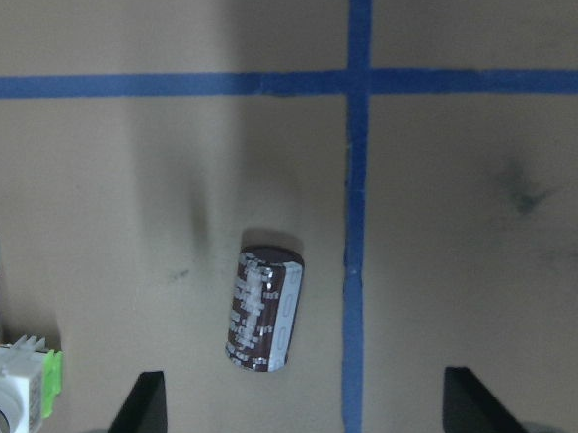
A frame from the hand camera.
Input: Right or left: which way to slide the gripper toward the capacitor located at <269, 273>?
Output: Left
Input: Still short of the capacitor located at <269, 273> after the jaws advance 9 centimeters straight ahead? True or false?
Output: False
